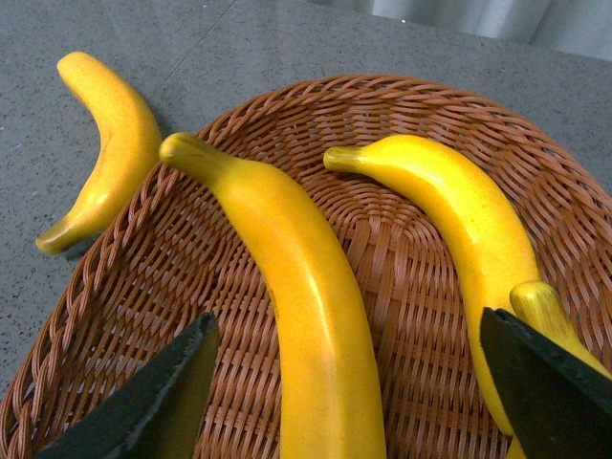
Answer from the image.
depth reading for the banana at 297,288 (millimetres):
157
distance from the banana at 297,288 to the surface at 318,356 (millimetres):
28
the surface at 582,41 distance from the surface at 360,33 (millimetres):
226
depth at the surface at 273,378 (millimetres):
196
